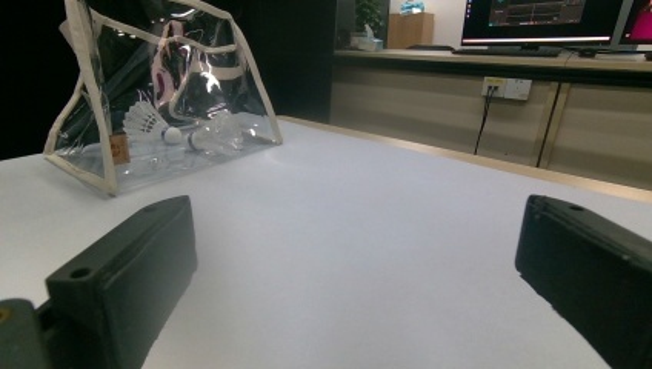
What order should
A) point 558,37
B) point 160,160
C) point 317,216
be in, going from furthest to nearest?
point 558,37
point 160,160
point 317,216

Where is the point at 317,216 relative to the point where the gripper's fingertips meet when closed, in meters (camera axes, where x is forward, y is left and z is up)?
(0.200, 0.016, -0.020)

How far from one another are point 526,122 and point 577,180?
75.5cm

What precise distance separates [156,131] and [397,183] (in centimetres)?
28.4

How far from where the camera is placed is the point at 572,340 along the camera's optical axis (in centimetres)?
18.4

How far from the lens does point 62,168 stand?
1.314ft

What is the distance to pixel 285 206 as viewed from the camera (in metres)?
0.330

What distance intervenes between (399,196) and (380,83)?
45.10 inches

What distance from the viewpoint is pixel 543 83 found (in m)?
1.004

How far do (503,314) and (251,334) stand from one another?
15.2 centimetres

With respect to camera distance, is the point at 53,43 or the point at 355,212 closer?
the point at 355,212

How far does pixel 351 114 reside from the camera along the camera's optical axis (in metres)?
1.553

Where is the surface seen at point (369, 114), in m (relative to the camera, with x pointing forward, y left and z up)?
(1.480, -0.200, 0.314)

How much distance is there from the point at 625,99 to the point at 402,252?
3.344 feet

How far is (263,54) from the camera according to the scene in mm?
1124

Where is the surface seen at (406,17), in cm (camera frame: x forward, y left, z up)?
(229.4, -56.6, 115.8)

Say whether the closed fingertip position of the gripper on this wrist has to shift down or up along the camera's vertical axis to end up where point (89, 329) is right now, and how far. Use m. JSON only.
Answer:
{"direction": "down", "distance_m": 0.017}

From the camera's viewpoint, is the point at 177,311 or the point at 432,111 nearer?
the point at 177,311

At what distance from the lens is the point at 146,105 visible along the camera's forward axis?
0.374m

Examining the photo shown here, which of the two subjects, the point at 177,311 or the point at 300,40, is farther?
the point at 300,40

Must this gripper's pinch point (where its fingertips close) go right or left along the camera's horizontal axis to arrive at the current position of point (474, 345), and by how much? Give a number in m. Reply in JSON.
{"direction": "right", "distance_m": 0.073}

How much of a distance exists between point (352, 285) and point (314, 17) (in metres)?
1.083

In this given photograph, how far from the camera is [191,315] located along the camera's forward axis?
0.203 metres

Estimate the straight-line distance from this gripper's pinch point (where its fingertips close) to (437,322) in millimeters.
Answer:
126

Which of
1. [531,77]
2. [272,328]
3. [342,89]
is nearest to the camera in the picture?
[272,328]

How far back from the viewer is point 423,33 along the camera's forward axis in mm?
2296

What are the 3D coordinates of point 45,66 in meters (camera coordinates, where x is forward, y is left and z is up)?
(0.685, 0.578, 0.245)
